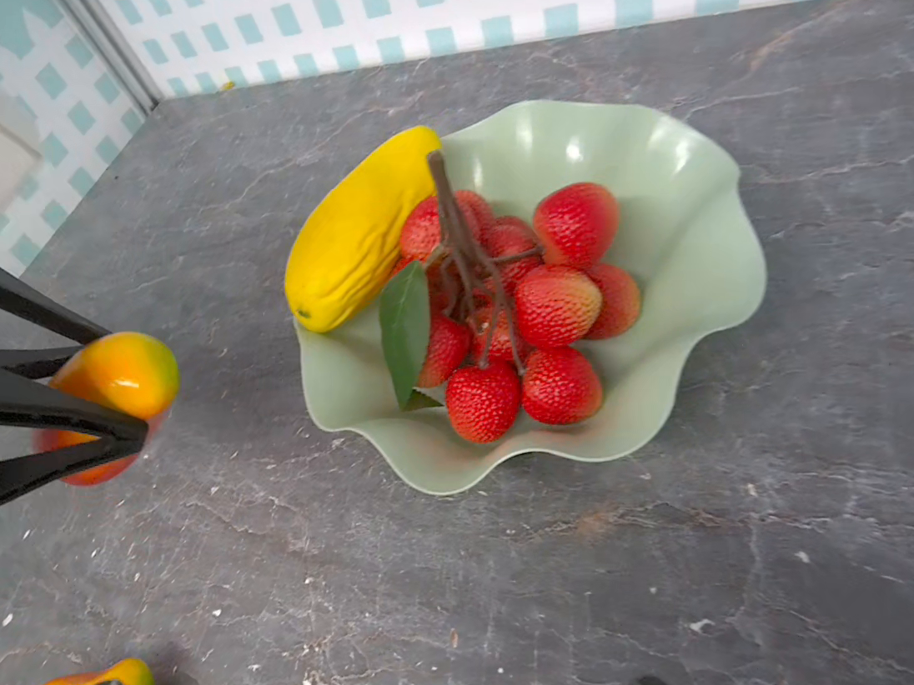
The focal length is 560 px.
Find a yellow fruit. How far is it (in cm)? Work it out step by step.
Location: (364, 242)
Endpoints: (307, 329), (411, 129)
Span in pixels = √((411 - 307)² + (329 - 129)²) = 225 px
Physical span ≈ 12.5 cm
Distance = focal length × physical span / span in pixels = 560 × 12.5 / 225 = 31.1 cm
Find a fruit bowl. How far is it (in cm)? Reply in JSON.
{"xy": [693, 252], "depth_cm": 26.4}
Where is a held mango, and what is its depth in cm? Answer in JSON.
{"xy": [111, 382], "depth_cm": 23.5}
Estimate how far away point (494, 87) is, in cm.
47.6
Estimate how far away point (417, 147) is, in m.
0.317
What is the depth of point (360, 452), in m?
0.338
